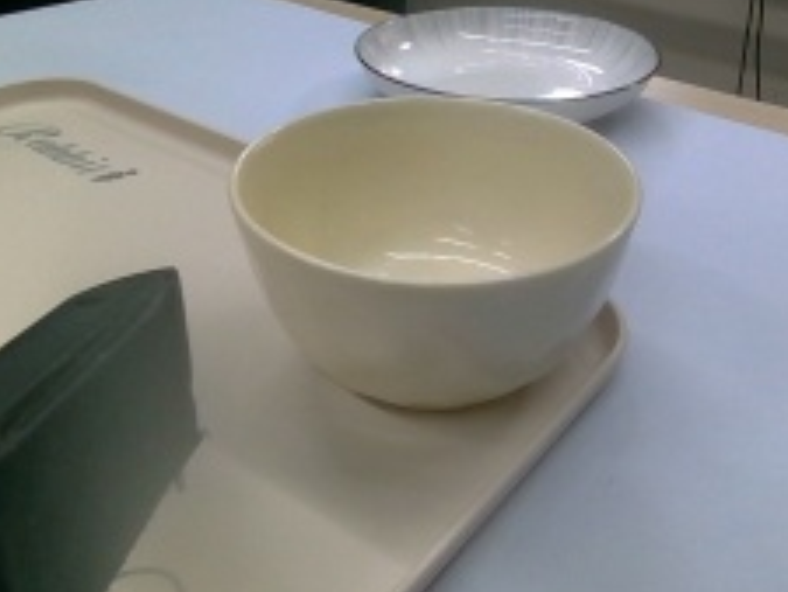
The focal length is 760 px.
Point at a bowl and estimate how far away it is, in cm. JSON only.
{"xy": [439, 211], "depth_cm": 29.2}
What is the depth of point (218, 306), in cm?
27.0
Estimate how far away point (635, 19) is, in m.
1.59
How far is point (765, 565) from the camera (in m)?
0.19
